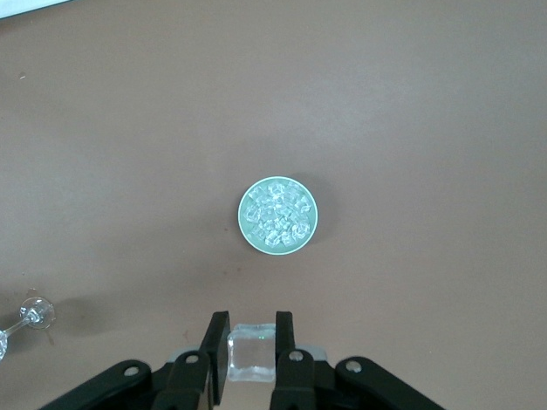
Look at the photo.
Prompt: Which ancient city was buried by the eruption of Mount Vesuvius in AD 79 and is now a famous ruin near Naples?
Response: Pompeii was buried by that eruption.

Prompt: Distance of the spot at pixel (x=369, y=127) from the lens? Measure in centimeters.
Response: 59.6 centimeters

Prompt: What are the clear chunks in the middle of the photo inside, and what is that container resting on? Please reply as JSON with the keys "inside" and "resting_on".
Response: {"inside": "a round pale green bowl", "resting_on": "a plain greyish-brown surface"}

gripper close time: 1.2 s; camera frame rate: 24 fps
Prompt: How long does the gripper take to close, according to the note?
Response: The gripper takes 1.2 s to close.

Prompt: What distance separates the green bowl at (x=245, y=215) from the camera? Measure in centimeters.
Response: 58.9 centimeters

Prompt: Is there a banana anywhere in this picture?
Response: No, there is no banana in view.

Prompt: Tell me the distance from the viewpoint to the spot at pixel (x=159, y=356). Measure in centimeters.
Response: 67.4 centimeters

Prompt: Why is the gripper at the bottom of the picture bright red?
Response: It isn't red; it's black.

